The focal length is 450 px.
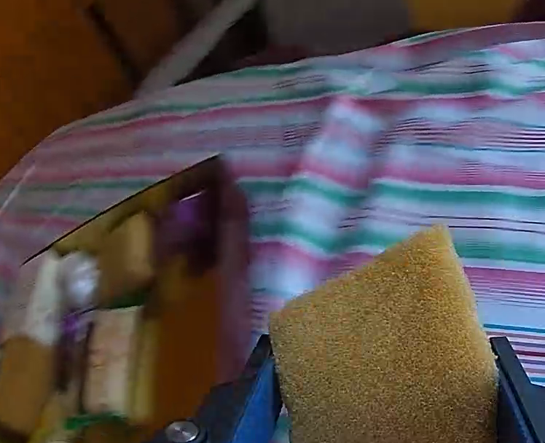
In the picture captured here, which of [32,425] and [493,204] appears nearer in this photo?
[493,204]

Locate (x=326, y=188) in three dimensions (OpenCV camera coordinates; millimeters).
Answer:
(45, -27, 370)

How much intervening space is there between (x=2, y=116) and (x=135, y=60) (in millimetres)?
494

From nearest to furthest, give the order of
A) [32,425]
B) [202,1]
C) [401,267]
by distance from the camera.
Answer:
1. [401,267]
2. [32,425]
3. [202,1]

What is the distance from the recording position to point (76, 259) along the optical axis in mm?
418

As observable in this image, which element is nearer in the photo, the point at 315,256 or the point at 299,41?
the point at 315,256

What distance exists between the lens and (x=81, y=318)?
355mm

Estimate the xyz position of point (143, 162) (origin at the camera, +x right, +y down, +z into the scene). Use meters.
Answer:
(-0.170, -0.075, 0.564)

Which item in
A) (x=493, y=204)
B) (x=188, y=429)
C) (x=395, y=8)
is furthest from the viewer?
(x=395, y=8)

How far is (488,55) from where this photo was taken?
1.232ft

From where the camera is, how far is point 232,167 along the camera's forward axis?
454mm

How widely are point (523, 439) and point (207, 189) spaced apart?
349mm

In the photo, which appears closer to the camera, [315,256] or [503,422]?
[503,422]

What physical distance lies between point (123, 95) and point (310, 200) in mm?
1142

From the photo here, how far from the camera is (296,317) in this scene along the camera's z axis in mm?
113

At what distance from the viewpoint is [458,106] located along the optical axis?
1.185 feet

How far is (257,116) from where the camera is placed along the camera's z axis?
1.643 feet

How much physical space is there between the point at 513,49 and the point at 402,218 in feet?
0.765

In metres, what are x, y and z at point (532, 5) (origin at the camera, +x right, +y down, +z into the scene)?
(0.344, -0.310, 0.495)

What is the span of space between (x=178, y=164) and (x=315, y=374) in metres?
0.439

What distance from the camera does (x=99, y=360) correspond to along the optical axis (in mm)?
318

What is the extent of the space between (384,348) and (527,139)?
0.290 m

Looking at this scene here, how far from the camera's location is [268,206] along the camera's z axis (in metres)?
0.382
